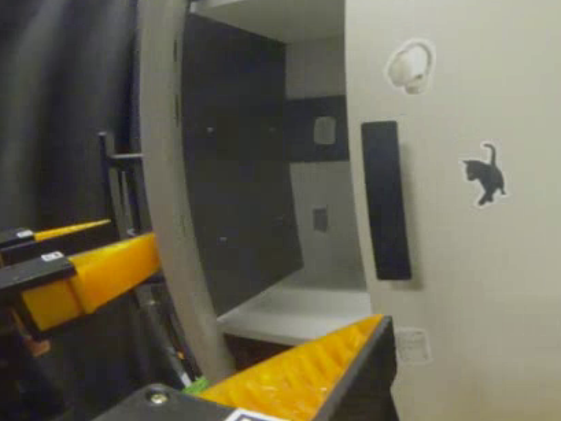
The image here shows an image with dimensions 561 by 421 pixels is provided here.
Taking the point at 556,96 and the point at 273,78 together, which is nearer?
the point at 556,96

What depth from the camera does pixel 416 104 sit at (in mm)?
324

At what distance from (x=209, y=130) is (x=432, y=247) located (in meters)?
0.37

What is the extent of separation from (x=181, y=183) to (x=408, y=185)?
29.0 centimetres

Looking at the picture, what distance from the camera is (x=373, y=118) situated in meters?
0.34

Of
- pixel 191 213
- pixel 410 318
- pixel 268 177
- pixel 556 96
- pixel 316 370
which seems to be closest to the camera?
pixel 316 370

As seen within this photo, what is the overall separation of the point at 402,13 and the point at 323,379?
1.028 feet

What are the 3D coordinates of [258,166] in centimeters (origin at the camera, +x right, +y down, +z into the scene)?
(-3.5, -7.4, 69.9)

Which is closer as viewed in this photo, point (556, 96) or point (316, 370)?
point (316, 370)

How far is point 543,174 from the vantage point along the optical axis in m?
0.30

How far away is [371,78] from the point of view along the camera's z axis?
33.4 centimetres

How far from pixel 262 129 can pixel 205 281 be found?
29.5cm

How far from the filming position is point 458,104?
0.31 m

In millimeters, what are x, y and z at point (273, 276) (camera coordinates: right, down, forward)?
(-17, 119, 725)

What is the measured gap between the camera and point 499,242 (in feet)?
1.06

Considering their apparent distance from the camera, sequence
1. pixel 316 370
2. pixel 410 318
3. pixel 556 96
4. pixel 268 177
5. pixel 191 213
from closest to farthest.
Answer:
pixel 316 370 → pixel 556 96 → pixel 410 318 → pixel 191 213 → pixel 268 177

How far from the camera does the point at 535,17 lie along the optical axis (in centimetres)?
27.0

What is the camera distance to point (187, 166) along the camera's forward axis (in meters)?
0.55

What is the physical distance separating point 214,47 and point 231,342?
1.431ft

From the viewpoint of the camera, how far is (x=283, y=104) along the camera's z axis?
2.483ft

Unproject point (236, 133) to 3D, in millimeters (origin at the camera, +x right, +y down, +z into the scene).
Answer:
(-69, -121, 651)

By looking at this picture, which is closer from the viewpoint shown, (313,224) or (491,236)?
(491,236)

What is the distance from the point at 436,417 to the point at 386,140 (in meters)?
0.32
